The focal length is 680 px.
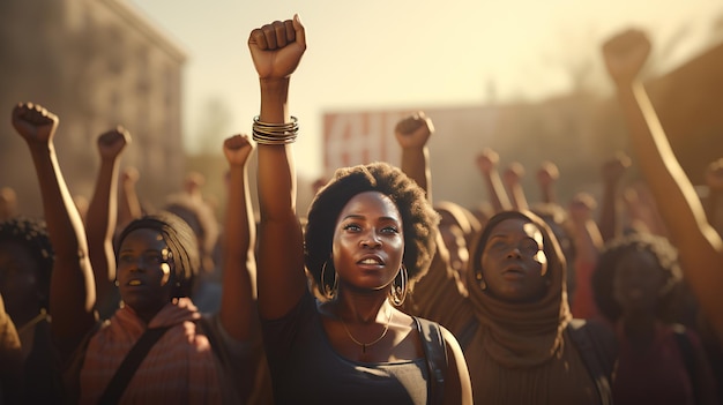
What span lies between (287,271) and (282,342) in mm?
251

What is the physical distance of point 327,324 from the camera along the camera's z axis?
247 centimetres

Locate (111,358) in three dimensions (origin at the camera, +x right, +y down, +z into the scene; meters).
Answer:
(-1.10, 0.69, 2.99)

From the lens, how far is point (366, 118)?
9.58m

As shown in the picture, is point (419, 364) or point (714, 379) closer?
point (419, 364)

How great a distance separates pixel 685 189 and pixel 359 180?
1331mm

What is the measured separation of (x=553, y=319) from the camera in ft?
10.7

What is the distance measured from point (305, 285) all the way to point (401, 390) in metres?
0.50

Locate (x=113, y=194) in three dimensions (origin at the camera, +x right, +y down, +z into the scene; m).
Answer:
(-1.43, -0.05, 3.90)

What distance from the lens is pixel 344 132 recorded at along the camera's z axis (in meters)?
9.57

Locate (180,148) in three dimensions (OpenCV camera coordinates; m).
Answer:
(-8.13, -2.44, 30.45)

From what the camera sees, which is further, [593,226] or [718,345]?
[593,226]

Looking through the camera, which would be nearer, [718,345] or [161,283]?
[161,283]

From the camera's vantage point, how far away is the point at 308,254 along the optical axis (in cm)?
262

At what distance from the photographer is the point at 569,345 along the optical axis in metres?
3.29

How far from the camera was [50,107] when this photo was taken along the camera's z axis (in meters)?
22.1

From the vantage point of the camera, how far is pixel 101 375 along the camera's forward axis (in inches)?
116

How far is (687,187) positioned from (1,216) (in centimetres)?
575

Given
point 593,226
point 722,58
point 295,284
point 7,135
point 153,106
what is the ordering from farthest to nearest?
point 153,106, point 7,135, point 722,58, point 593,226, point 295,284

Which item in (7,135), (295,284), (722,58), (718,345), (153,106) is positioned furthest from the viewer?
(153,106)

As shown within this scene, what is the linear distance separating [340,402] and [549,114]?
77.3ft

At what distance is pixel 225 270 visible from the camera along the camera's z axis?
3.35m

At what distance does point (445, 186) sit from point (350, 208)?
43.4ft
